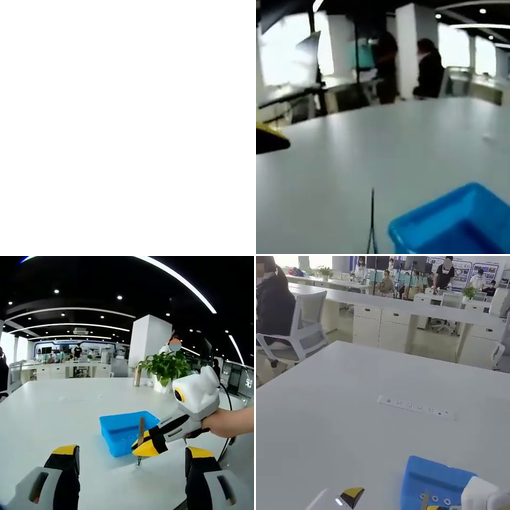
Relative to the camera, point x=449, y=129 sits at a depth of 0.52 m.
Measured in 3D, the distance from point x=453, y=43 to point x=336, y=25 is 2.91 m.
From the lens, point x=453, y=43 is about 4.36 m away.
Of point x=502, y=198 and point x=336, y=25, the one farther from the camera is point x=336, y=25.
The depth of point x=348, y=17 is 1.63 m.
